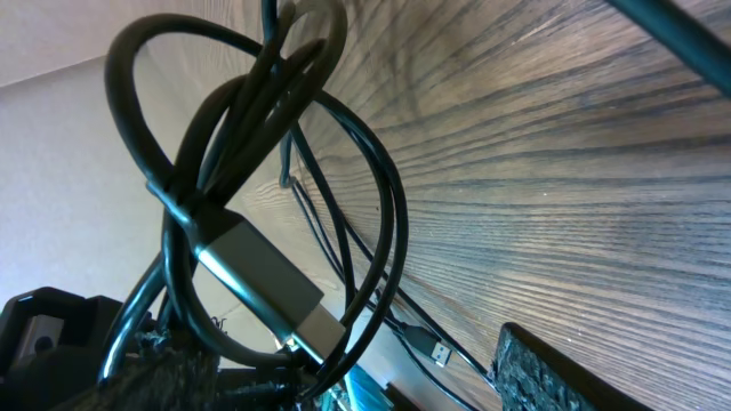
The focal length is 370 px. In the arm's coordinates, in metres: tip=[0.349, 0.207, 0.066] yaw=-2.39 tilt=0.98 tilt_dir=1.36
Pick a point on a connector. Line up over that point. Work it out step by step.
Connector: at (423, 340)
Where the gripper would land: (541, 193)
Offset right in the picture ~ -0.019 m
Offset up in the picture ~ -0.215 m
Picture right, in the arm's axes = (cos(yaw), sin(yaw)) = (cos(-2.39), sin(-2.39)) = (-0.731, -0.683)
Picture up, in the arm's axes = (-sin(yaw), cos(yaw)) = (0.683, -0.731)
Move = offset right * picture right + offset up * picture up = -0.019 * (-0.731, -0.683) + (-0.215) * (0.683, -0.731) = (-0.133, 0.170) m
Target = tip + move = (0.349, 0.207) + (-0.133, 0.170) = (0.216, 0.377) m
Length of the move = sqrt((-0.133)**2 + 0.170**2) = 0.216 m
Lined up already (within 0.02 m)? 0.216 >= 0.02, so no
